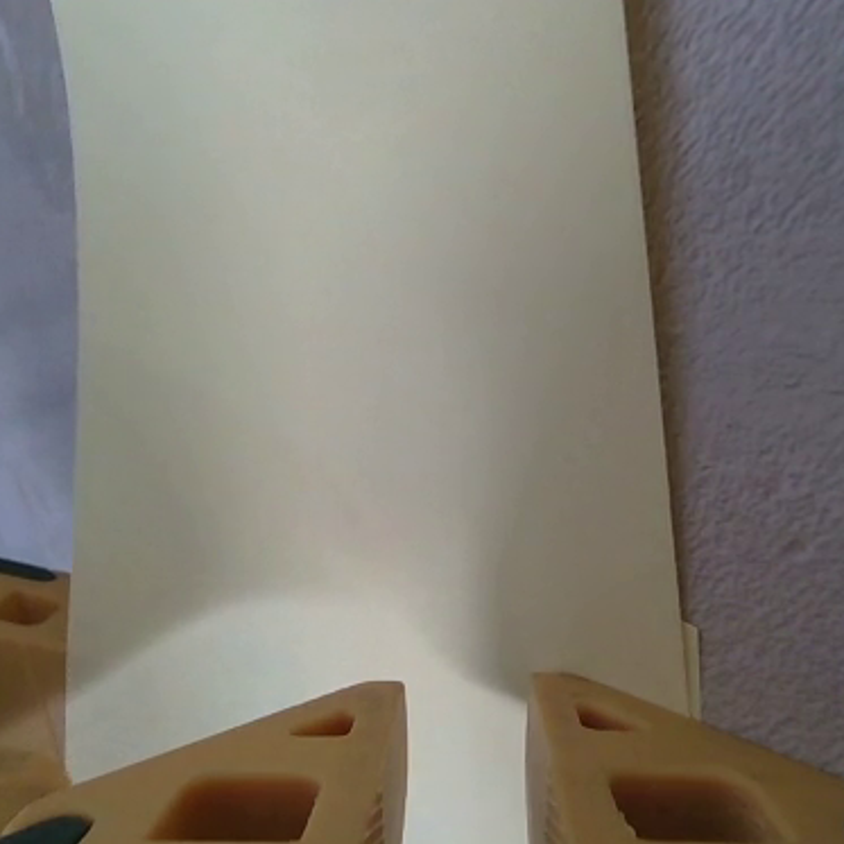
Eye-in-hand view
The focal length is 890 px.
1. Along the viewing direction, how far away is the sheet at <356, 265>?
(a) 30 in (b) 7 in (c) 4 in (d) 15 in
c
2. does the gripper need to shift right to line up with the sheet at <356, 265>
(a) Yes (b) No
b
